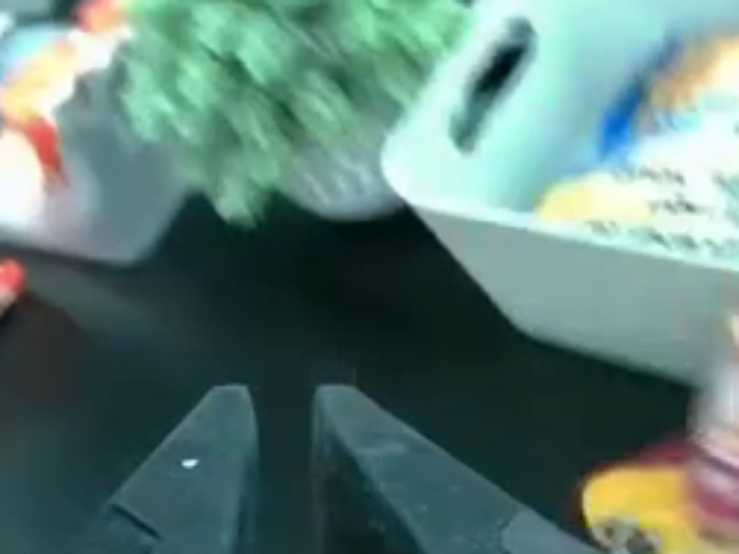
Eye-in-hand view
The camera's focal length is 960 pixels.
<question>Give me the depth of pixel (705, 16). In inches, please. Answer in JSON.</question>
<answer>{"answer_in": 14.2}</answer>
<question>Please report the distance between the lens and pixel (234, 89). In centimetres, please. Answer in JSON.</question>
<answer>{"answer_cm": 34.5}</answer>
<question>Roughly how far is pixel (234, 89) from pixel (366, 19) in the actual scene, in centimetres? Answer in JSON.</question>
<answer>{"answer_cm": 5.3}</answer>
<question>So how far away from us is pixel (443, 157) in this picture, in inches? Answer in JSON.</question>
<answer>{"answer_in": 12.9}</answer>
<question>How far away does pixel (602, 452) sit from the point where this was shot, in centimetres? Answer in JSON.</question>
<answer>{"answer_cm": 30.5}</answer>
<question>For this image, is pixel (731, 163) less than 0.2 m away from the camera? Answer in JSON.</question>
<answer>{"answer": false}</answer>
